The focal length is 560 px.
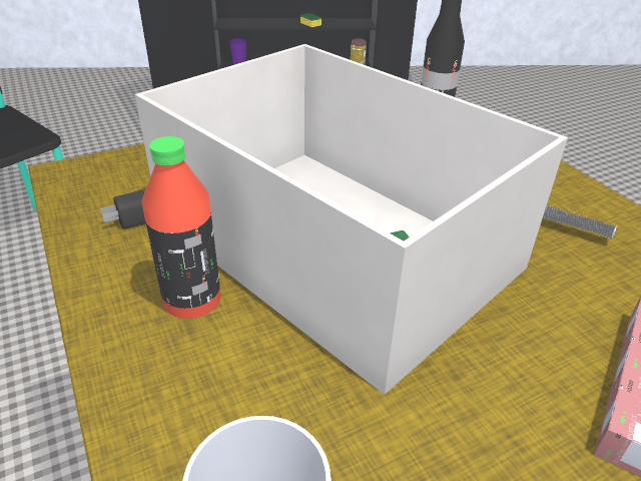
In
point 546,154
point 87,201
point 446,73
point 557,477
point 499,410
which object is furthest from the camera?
point 446,73

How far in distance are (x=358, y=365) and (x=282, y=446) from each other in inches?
5.82

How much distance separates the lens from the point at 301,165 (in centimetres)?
83.4

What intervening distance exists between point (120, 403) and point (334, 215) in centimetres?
25.5

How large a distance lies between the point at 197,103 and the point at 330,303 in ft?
1.049

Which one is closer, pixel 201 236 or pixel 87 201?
pixel 201 236

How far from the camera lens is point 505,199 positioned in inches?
19.99

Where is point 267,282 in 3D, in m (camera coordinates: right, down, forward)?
(-0.055, 0.043, 0.579)

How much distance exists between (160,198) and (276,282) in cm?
14.3

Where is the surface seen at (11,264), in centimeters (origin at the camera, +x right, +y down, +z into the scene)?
(-114.6, 8.7, 206.6)

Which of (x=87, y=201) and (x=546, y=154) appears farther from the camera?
(x=87, y=201)

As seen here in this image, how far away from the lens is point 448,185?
68.2cm

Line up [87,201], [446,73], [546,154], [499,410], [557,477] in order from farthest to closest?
[446,73] > [87,201] > [546,154] > [499,410] > [557,477]

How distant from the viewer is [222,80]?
68.8 centimetres

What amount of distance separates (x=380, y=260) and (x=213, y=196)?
0.750 ft

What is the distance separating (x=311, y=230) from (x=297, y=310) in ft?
0.361

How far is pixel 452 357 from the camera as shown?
0.547m

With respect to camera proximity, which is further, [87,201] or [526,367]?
[87,201]

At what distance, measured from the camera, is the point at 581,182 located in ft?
2.676

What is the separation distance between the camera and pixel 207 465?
371mm

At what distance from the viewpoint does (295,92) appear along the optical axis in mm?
787

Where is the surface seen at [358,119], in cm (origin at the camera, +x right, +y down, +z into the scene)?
(5.0, -16.1, 74.5)

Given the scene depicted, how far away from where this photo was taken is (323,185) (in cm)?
78.9
